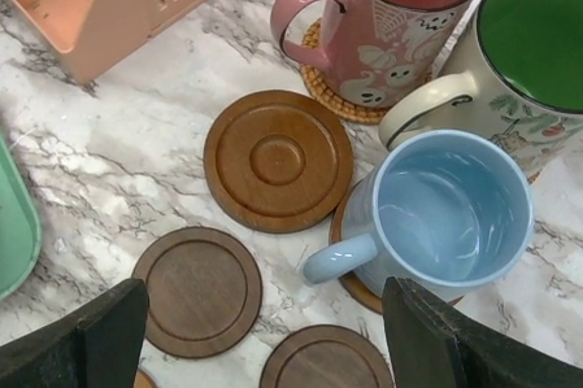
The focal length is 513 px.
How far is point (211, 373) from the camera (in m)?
0.34
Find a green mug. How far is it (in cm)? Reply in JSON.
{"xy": [552, 53], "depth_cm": 35.0}
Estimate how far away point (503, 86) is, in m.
0.28
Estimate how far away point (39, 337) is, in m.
0.10
